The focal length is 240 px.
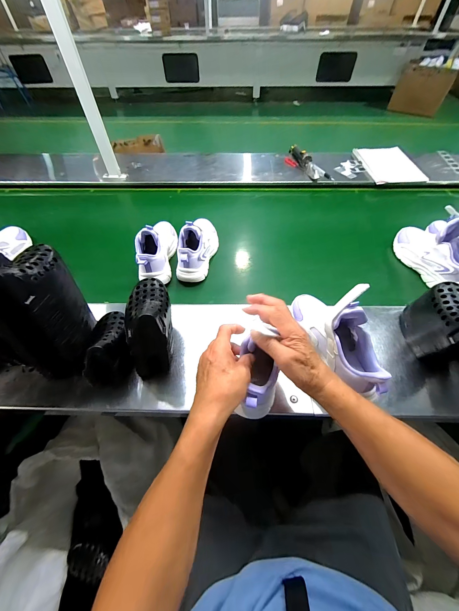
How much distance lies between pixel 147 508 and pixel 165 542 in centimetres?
3.4

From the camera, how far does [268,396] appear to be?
0.403m

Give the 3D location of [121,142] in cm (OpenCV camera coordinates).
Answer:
(-77.5, -117.5, 172.4)

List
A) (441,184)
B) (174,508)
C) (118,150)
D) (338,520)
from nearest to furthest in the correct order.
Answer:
(174,508), (338,520), (441,184), (118,150)

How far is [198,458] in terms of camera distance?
27.0 centimetres

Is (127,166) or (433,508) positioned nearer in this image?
(433,508)

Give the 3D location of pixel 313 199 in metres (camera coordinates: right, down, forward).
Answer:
(0.307, -0.386, 0.877)

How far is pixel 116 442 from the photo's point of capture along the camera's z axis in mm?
690

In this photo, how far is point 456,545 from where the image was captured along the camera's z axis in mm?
236

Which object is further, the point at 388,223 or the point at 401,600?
the point at 388,223

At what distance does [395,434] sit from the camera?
27.9 centimetres

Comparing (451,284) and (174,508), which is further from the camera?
(451,284)

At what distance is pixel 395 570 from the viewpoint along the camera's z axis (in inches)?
15.94

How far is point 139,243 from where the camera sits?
23.63 inches

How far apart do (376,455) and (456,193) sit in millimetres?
1057

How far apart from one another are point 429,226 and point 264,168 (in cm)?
60.5

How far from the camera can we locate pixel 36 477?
0.729 metres

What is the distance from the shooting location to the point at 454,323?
373mm

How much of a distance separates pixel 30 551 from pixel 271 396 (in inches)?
30.66

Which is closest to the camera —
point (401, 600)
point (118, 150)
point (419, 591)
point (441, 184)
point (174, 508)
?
point (174, 508)

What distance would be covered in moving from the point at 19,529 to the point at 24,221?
0.884 meters

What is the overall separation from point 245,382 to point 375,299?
1.591 feet

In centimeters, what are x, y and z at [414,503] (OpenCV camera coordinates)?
(20.3, 21.7, 26.3)
